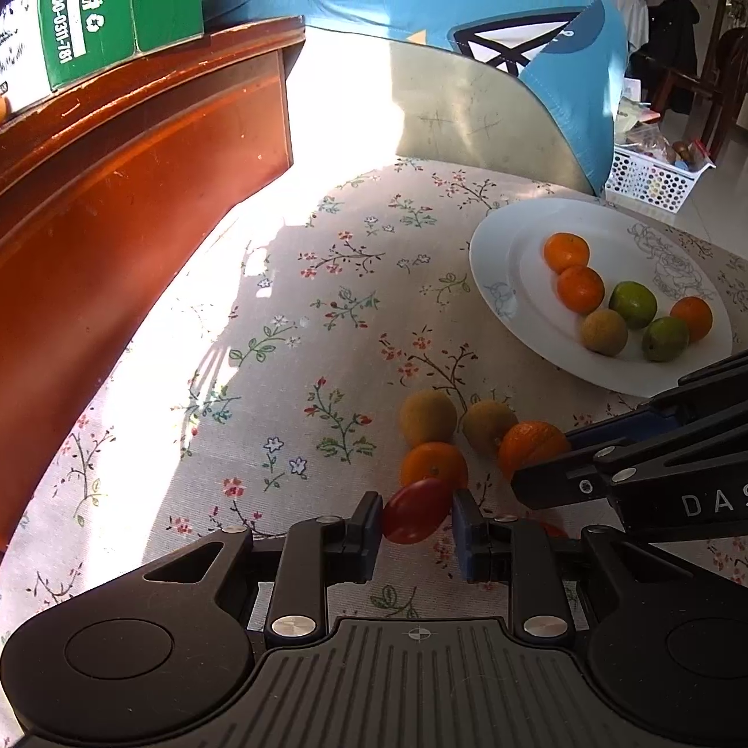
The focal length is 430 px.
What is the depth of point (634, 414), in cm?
15.6
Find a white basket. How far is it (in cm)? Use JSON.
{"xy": [642, 178], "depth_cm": 101.8}
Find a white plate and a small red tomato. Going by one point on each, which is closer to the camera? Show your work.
White plate: pixel (514, 279), depth ≈ 27.1 cm
Small red tomato: pixel (412, 515), depth ≈ 14.4 cm
Comparison: 14.4 < 27.1
Closer: small red tomato
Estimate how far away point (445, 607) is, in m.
0.163
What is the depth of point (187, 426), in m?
0.206
